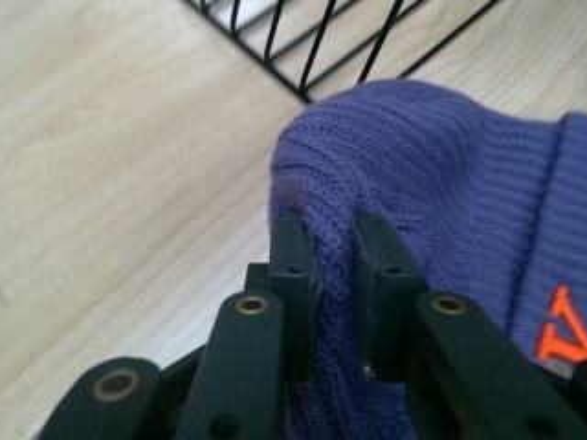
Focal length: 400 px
Comparing the surface at (x=437, y=308) and the beanie seen at (x=411, y=173), the smaller distance from the camera belongs to the surface at (x=437, y=308).
In camera coordinates, the surface at (x=21, y=341) has a depth of 0.184 meters.
Between the surface at (x=270, y=55) and the surface at (x=420, y=147), the one that comes first in depth is the surface at (x=420, y=147).
The scene depth at the surface at (x=35, y=246) is 0.201 meters.
The z-distance from the camera to the surface at (x=129, y=297) is 0.190 meters.
The range from the camera to the surface at (x=263, y=158) is 0.216 meters.
From the beanie seen at (x=411, y=173) to the surface at (x=270, y=55) it is 0.148 meters.
